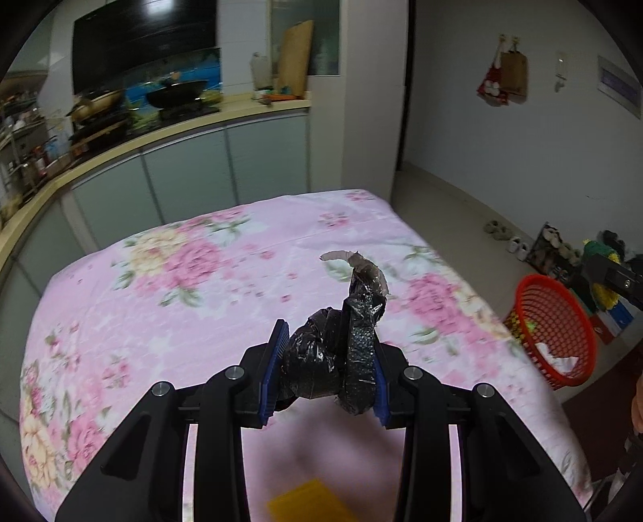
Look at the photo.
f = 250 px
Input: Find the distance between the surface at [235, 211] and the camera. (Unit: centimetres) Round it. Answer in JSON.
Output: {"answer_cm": 37}
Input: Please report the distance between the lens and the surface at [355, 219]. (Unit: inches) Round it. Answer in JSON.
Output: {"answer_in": 14}
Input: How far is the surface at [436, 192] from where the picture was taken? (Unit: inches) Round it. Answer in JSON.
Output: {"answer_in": 77}
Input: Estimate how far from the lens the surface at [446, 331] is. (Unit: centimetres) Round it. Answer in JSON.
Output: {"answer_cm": 22}
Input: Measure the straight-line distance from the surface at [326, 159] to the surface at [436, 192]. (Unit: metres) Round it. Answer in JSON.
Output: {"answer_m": 1.38}
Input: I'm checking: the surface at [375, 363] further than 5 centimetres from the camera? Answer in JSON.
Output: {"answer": true}
